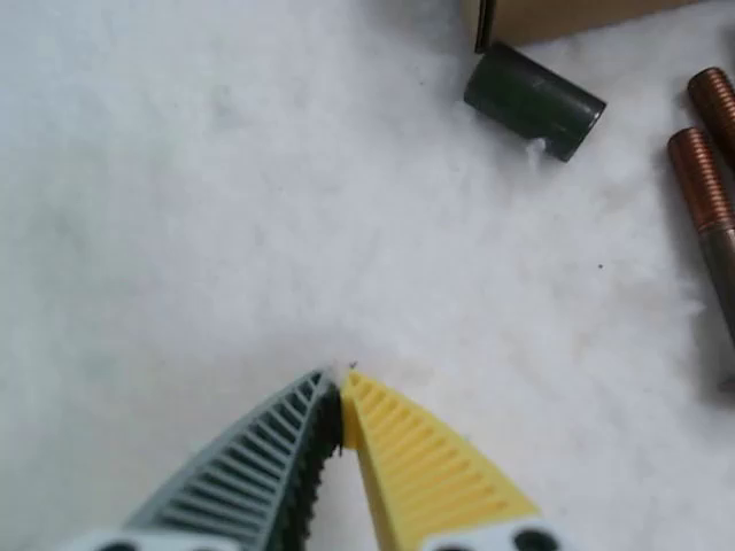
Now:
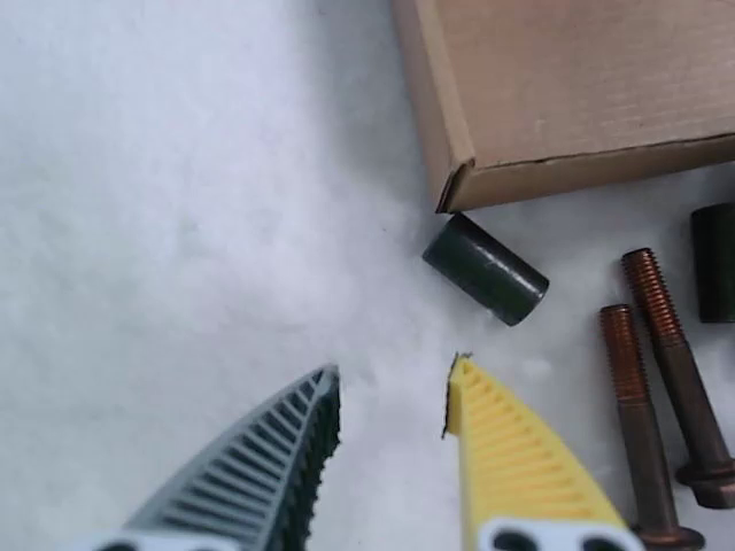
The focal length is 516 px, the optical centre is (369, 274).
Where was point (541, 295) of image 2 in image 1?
[597, 115]
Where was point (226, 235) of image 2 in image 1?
[259, 105]
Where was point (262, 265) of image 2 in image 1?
[296, 131]
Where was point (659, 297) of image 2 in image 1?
[733, 116]
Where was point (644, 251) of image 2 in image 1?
[712, 71]
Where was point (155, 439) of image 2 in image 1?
[194, 308]
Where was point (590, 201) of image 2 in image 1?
[647, 32]
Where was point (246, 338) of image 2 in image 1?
[282, 203]
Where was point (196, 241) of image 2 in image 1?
[230, 114]
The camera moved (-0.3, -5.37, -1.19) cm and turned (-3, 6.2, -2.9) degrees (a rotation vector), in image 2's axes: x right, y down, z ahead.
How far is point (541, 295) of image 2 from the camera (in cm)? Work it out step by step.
Same point in image 1: (597, 115)
Lens distortion: small
Corrected for the turn = (597, 115) rotated by (3, -6.2, 2.9) degrees = (544, 102)
Disparity in y = 102 - 295 = -193 px
Pixels from centre = 102 - 274 = -172 px
Depth = (focal length * move down - pixels from centre * move ahead) / disparity = (516 * (-5.37) - (-172) * (-1.19)) / (-193) = (-2770.92 - 204.68) / (-193) = -2975.6 / (-193) = 15.4 cm
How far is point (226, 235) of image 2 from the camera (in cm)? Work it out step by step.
Same point in image 1: (259, 105)
Lens distortion: small
Corrected for the turn = (259, 105) rotated by (3, -6.2, 2.9) degrees = (206, 62)
Disparity in y = 62 - 235 = -173 px
Pixels from centre = 62 - 274 = -212 px
Depth = (focal length * move down - pixels from centre * move ahead) / disparity = (516 * (-5.37) - (-212) * (-1.19)) / (-173) = (-2770.92 - 252.28) / (-173) = -3023.2 / (-173) = 17.5 cm
